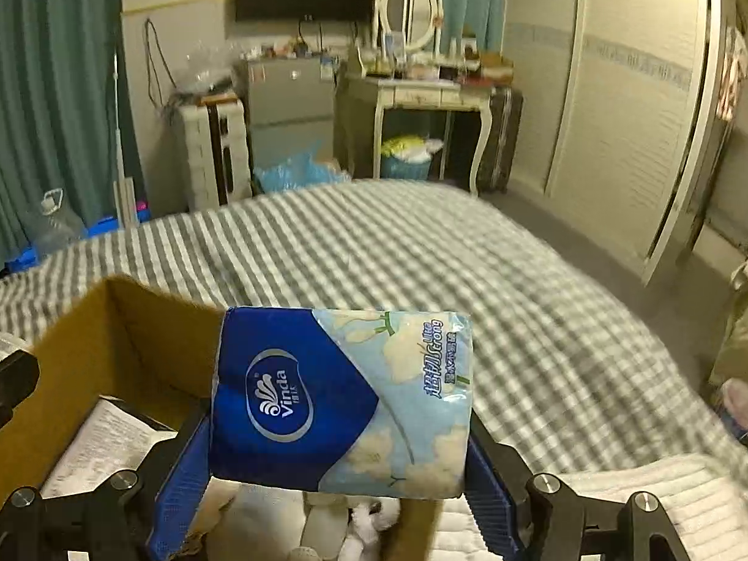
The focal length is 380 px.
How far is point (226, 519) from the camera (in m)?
0.162
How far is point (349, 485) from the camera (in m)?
0.091
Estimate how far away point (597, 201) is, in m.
1.735
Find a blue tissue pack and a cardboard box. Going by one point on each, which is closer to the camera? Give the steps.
Blue tissue pack: at (347, 402), depth ≈ 9.6 cm
Cardboard box: at (133, 343), depth ≈ 23.5 cm
Depths: 9.6 < 23.5
Closer: blue tissue pack
